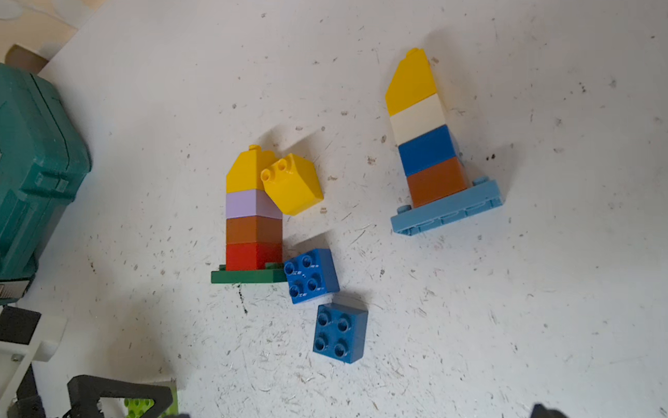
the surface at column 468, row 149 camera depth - 229 mm
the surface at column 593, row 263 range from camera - 186 mm
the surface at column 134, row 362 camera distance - 367 mm
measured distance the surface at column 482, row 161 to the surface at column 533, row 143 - 30 mm
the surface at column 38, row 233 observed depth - 463 mm
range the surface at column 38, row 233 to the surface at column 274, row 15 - 395 mm
